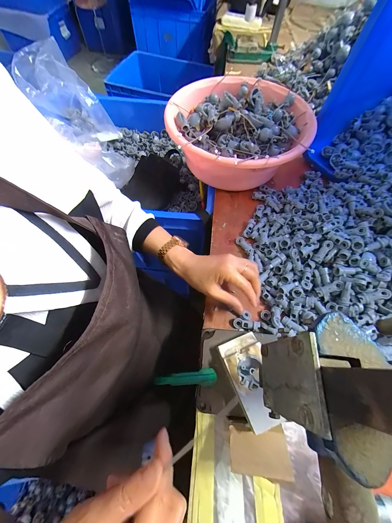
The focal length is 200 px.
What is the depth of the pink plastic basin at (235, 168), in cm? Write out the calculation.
Endpoints: (164, 124), (317, 124)
Physical size ≈ 36.7 cm
Size in pixels = 317 - 164 = 153 px
Distance = focal length · physical size / size in pixels = 200 · 36.7 / 153 = 48.0 cm
